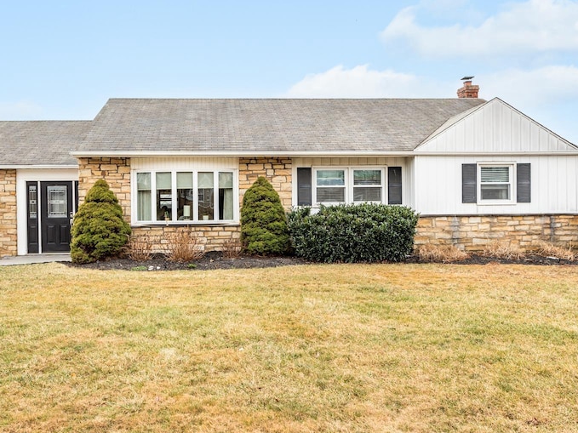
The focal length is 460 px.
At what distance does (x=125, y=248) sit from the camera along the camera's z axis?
453 inches

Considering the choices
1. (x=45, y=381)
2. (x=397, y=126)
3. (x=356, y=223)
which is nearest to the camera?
(x=45, y=381)

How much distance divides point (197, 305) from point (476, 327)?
11.4 ft

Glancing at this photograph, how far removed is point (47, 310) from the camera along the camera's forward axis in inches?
234

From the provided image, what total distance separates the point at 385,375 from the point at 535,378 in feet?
3.90

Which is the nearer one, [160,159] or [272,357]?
[272,357]

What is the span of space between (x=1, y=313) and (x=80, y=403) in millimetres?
3371

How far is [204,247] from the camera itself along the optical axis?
1219 centimetres

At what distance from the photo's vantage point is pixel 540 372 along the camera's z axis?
13.7ft

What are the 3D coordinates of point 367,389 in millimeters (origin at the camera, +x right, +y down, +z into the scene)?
(597, 1347, 3696)

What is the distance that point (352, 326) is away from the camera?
217 inches

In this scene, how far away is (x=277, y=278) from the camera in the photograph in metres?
8.65

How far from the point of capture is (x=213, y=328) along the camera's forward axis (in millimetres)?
5240

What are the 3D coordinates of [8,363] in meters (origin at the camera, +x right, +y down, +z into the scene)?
(-2.57, 1.35, 3.99)

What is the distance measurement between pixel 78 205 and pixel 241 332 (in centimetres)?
863

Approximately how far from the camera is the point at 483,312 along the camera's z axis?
20.6 feet

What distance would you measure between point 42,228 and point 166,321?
8.92m

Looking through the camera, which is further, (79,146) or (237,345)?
(79,146)

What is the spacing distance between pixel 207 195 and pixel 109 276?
13.6 ft

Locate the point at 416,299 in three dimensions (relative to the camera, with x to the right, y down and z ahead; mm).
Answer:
(1841, 1224, 7041)

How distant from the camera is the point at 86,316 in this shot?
5.73 meters

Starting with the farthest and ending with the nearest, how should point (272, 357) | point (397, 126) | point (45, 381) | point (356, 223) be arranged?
point (397, 126) → point (356, 223) → point (272, 357) → point (45, 381)

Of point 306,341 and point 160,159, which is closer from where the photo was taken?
point 306,341
